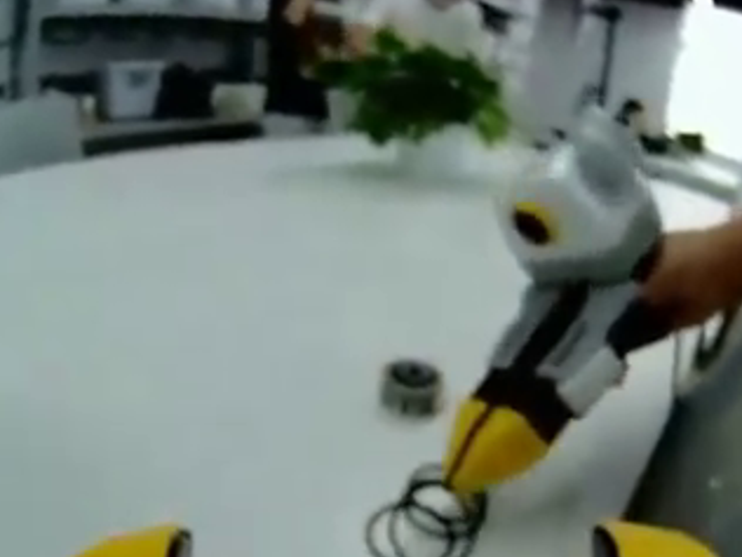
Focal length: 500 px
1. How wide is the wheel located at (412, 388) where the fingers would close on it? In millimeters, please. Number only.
41
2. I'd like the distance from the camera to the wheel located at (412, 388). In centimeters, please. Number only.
31.9
